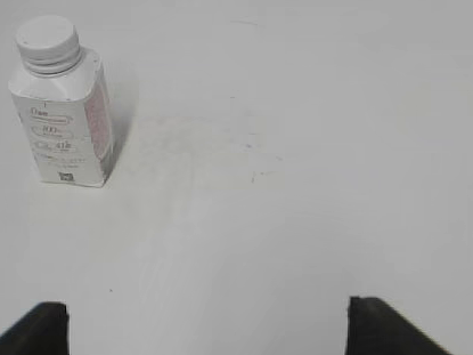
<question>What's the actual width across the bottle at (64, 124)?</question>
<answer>6.4 cm</answer>
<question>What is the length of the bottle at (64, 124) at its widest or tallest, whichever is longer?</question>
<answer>12.7 cm</answer>
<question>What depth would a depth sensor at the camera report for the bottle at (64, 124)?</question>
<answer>39.1 cm</answer>
